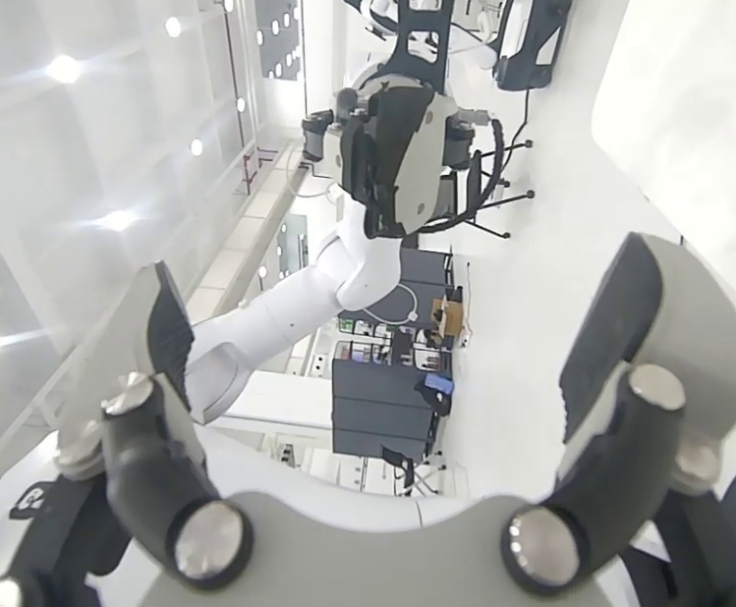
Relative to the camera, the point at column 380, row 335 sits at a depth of 18.2 feet.
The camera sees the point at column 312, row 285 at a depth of 2.1 feet.
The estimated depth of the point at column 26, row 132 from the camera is 15.5 feet.
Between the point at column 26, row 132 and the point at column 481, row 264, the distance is 17.0 feet.
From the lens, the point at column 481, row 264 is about 14.4 feet away.
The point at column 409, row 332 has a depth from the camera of 18.0 feet.
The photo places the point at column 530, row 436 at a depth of 8.9 feet.
